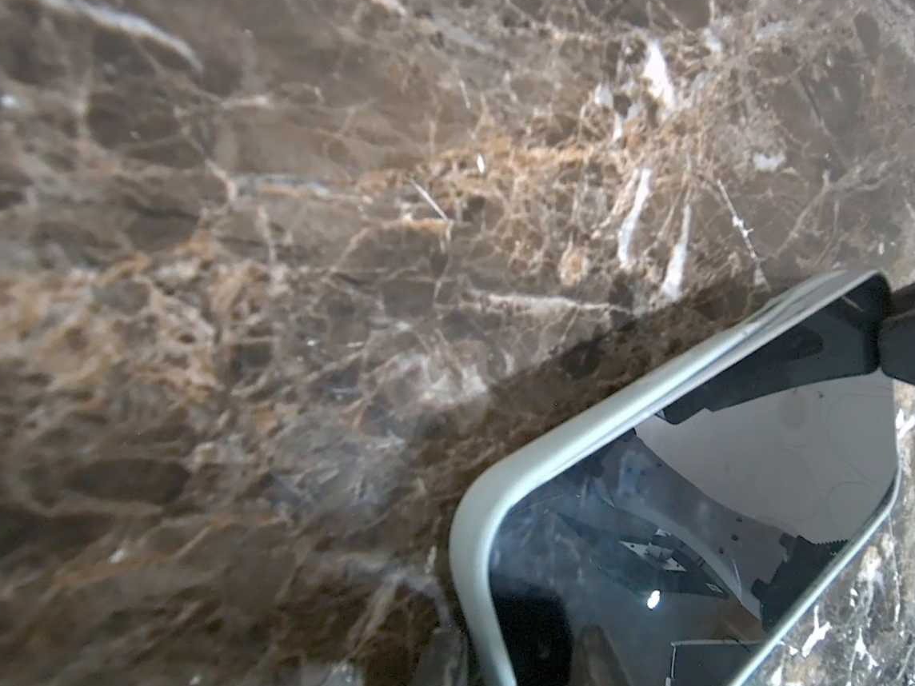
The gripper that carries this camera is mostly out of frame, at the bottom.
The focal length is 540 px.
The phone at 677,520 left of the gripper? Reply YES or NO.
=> NO
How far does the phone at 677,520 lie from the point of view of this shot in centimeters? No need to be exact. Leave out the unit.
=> 11
